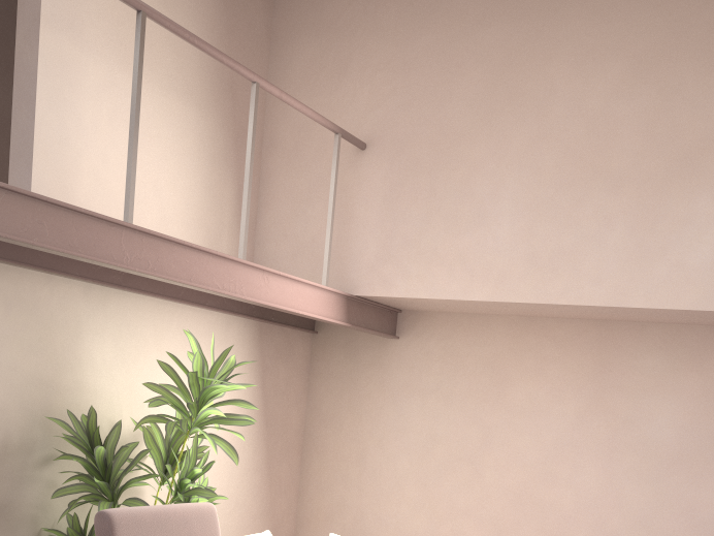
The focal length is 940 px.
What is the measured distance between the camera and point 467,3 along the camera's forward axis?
628cm

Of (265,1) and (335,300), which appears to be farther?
(265,1)

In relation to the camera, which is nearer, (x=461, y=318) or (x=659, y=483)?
(x=659, y=483)

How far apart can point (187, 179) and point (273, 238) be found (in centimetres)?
79

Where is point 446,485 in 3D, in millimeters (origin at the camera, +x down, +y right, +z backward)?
(1509, 624, -6489)

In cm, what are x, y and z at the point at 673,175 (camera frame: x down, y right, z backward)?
(-51, 178, -545)

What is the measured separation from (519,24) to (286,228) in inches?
76.9

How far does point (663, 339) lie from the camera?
595cm

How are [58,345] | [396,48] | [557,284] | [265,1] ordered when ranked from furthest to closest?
[265,1] > [396,48] > [557,284] > [58,345]

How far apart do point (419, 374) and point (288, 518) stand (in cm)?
150

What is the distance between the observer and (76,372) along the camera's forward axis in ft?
17.0

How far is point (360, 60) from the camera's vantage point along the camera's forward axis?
21.6ft

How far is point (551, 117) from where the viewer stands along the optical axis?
5.88 meters

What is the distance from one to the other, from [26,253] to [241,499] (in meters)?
2.37

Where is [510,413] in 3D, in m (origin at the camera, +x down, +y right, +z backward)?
(0.97, 1.05, -6.36)

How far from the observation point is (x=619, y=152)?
563 centimetres

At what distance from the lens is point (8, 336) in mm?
4812

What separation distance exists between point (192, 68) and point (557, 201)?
2359 mm

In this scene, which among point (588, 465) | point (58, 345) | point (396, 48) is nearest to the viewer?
point (58, 345)

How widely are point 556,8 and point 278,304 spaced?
238 centimetres

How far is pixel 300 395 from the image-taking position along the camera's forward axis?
7093mm

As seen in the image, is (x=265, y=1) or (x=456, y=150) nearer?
(x=456, y=150)

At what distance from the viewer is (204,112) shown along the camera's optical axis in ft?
20.8
